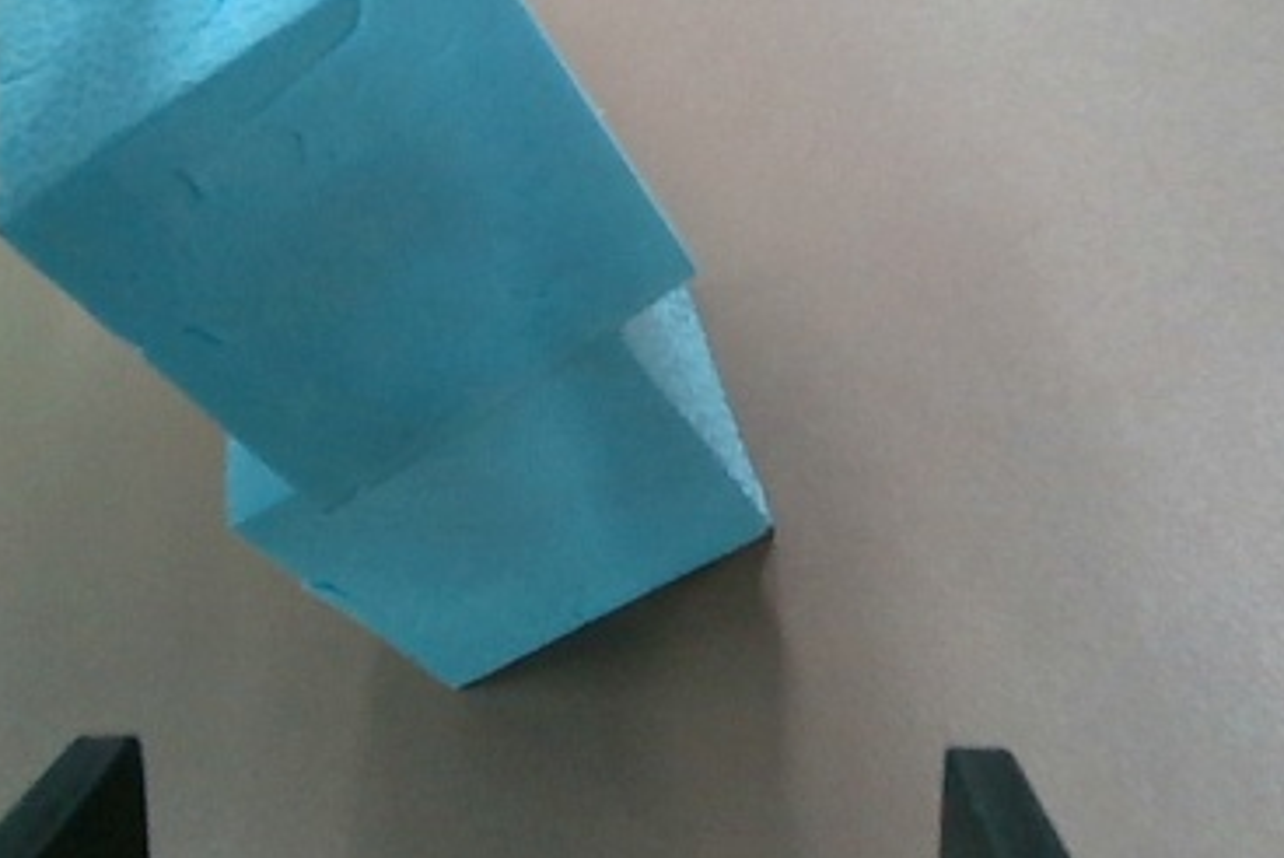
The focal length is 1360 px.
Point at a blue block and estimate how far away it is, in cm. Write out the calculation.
Location: (299, 152)
Edge pixels: (77, 298), (523, 7)
Size in pixels = √((523 - 77)² + (298 - 7)²) = 533 px
Real size ≈ 5.9 cm
Depth = focal length × real size / size in pixels = 1360 × 5.9 / 533 = 15.1 cm
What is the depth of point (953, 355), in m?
0.226
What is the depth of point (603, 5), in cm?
33.2
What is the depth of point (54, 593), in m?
0.290
